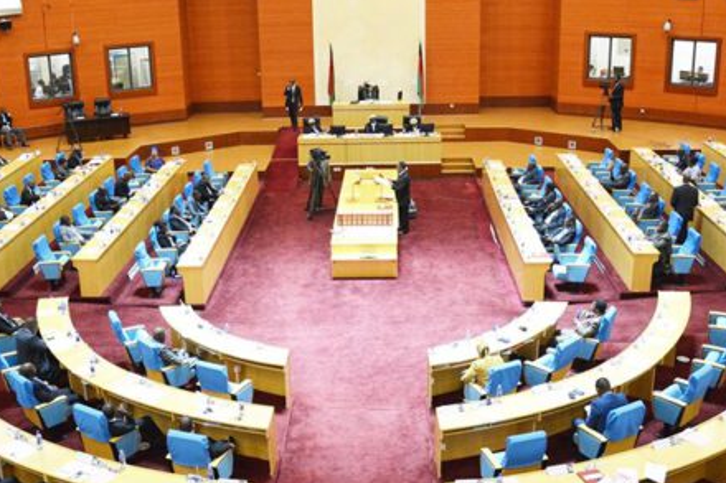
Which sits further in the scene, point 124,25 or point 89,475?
point 124,25

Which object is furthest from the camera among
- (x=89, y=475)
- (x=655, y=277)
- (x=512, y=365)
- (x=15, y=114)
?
(x=15, y=114)

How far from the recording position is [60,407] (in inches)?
416

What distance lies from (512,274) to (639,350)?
15.5ft

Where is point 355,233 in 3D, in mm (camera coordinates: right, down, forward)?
(-135, -143, 16542)

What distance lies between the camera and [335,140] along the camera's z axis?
21828 mm

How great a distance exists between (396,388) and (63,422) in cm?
408

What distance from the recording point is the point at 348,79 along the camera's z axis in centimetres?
2597

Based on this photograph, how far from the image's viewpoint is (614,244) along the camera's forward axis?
15.8 m

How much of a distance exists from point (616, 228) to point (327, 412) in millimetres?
6816

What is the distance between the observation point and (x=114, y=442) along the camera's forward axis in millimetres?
9798

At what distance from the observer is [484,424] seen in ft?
31.9

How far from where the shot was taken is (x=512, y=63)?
26.7 meters

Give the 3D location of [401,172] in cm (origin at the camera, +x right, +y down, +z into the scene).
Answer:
(74, -133, 1805)

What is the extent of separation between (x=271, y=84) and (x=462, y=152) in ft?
19.8

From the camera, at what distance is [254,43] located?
26653 millimetres

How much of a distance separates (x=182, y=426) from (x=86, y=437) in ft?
3.65

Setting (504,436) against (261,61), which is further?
(261,61)

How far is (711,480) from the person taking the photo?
959 cm

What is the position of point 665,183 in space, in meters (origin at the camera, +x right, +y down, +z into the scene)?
(5.91, -1.13, 18.60)

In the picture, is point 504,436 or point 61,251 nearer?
point 504,436

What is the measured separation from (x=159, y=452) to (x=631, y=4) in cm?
1892

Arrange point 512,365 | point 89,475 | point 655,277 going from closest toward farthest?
point 89,475, point 512,365, point 655,277
